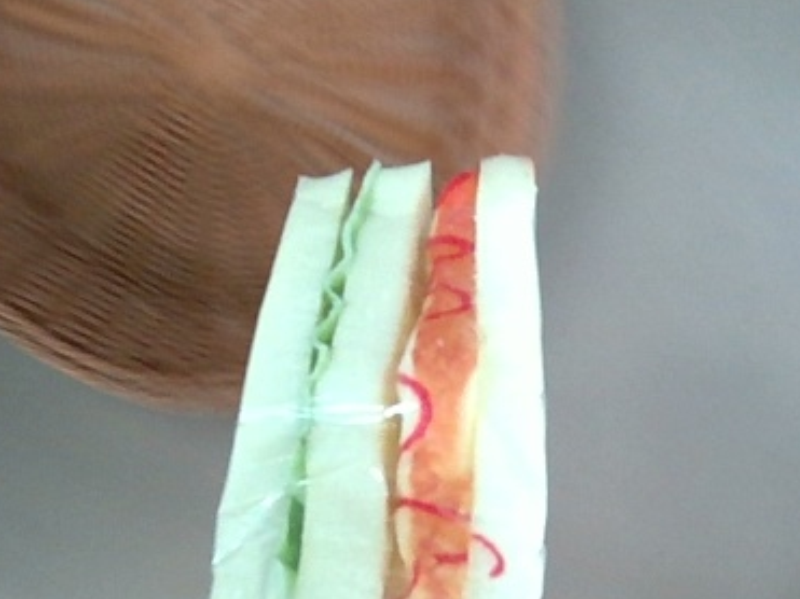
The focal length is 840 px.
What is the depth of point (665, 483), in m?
0.44
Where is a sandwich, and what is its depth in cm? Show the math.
Location: (380, 531)
Endpoints: (217, 529), (542, 540)
Size in pixels = √((542 - 217)² + (540 - 529)²) = 325 px
Real size ≈ 4.5 cm
Distance from the camera = focal length × real size / size in pixels = 840 × 4.5 / 325 = 11.6 cm
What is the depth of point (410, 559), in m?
0.11
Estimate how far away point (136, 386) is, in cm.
37.6
